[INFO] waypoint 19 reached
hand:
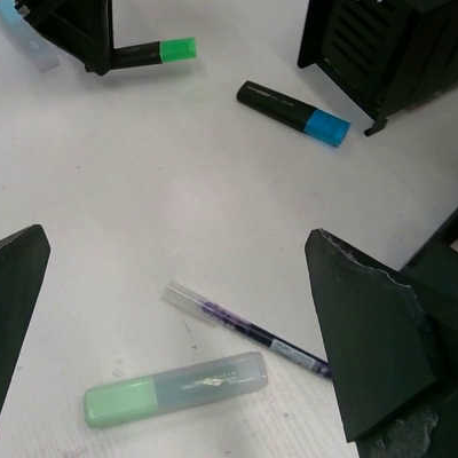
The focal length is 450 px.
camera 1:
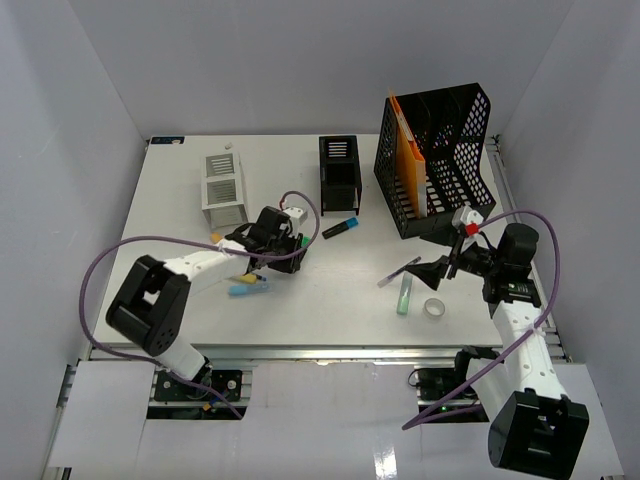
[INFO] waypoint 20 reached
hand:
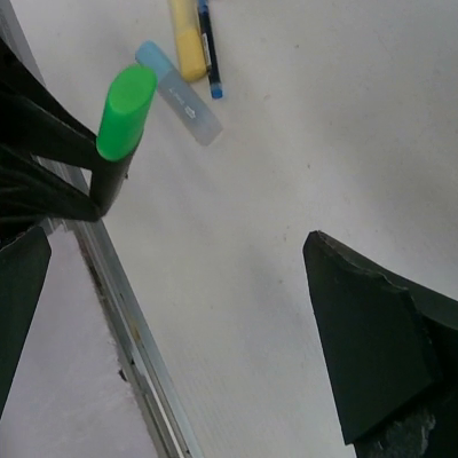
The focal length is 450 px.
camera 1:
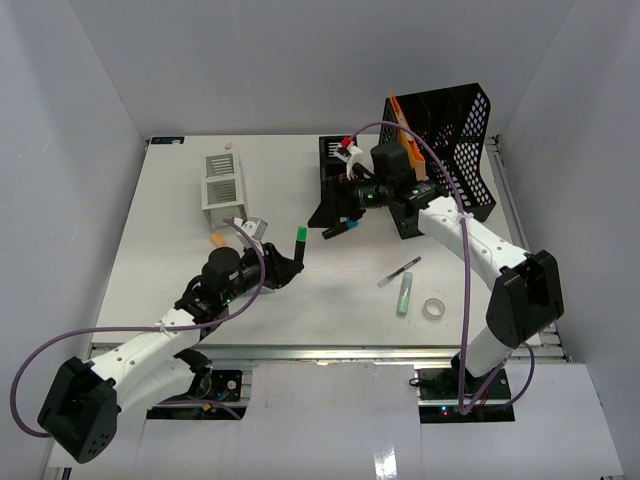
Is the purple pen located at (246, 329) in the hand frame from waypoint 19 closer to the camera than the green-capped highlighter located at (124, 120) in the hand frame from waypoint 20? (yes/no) No
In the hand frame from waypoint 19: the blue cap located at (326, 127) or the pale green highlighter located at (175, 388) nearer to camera The pale green highlighter
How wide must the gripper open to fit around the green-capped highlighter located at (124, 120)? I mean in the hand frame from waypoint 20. 1.6 cm
